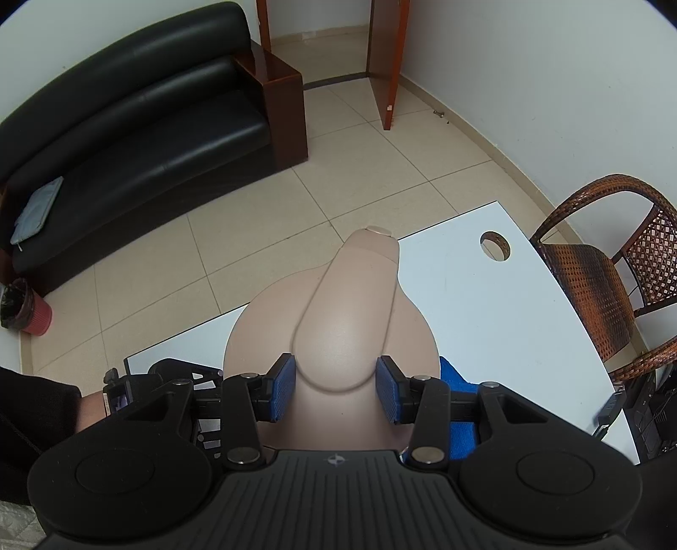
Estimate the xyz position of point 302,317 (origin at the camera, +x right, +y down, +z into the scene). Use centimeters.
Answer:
(-1.9, 1.6, 18.3)

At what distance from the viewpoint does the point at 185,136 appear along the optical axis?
49.04 inches

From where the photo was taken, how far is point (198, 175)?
1306 mm

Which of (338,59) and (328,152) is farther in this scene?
(338,59)

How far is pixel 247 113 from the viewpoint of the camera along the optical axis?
51.46 inches

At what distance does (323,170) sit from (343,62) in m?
1.49

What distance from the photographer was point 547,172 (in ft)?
4.58

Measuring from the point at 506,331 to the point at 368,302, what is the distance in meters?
0.36

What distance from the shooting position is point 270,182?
159.2 cm

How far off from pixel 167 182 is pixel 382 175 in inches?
43.22

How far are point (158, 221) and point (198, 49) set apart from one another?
949mm

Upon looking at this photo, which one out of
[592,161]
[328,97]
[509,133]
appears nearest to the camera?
[592,161]

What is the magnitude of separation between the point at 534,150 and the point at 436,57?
3.098 feet

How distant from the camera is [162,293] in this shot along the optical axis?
1.30 m

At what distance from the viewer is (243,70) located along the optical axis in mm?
1224

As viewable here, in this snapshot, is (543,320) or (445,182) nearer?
(543,320)

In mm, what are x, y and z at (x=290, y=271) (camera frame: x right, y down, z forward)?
(-192, -77, 1358)

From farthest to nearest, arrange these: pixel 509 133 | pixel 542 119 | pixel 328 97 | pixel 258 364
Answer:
1. pixel 328 97
2. pixel 509 133
3. pixel 542 119
4. pixel 258 364

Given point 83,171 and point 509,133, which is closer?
point 83,171

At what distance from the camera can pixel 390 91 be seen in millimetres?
1608

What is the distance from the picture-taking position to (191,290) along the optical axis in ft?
4.29

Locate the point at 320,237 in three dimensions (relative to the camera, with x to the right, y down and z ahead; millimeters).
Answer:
(-64, -235, 1439)

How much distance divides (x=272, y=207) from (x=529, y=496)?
1.58 meters
